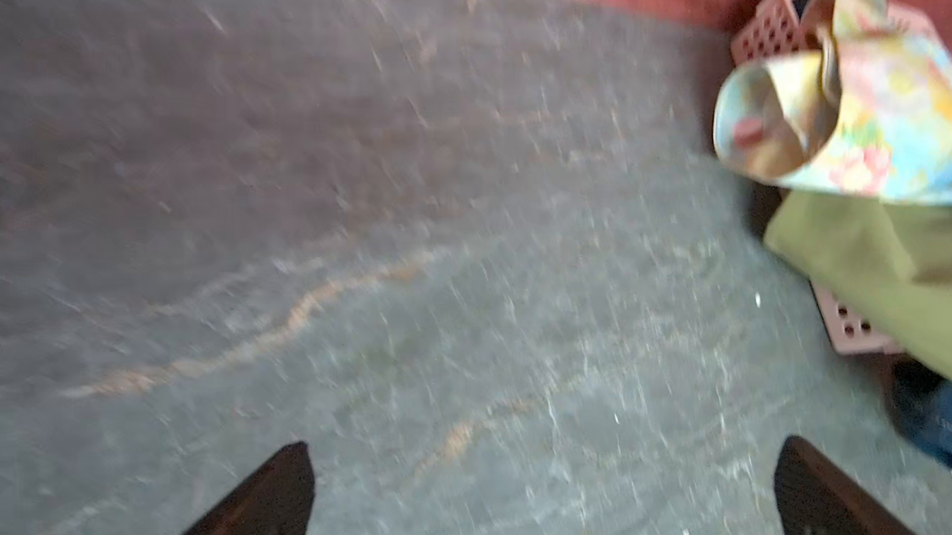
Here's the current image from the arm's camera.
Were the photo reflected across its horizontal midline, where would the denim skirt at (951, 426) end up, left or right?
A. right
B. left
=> A
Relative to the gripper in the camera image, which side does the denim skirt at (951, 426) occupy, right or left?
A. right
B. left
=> A
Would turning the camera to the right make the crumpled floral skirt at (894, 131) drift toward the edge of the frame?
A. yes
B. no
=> B
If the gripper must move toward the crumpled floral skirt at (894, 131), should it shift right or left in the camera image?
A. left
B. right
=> B
